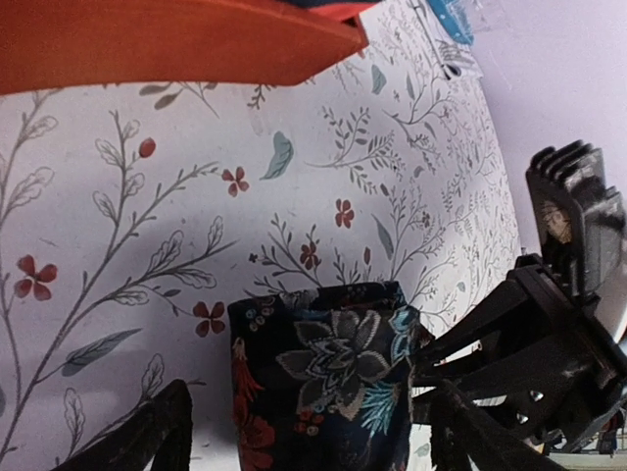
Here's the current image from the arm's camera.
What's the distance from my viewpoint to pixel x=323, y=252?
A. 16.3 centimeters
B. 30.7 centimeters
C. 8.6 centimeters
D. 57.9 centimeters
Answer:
A. 16.3 centimeters
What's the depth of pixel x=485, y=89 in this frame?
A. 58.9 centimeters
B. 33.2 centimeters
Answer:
A. 58.9 centimeters
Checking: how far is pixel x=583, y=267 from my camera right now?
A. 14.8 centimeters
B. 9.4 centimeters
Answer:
B. 9.4 centimeters
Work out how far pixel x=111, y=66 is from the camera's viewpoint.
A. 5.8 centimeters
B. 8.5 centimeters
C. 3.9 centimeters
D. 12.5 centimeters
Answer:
B. 8.5 centimeters
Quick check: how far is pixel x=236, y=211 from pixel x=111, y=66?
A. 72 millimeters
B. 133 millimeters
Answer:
A. 72 millimeters
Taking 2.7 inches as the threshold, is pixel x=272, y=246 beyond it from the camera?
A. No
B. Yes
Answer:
B. Yes
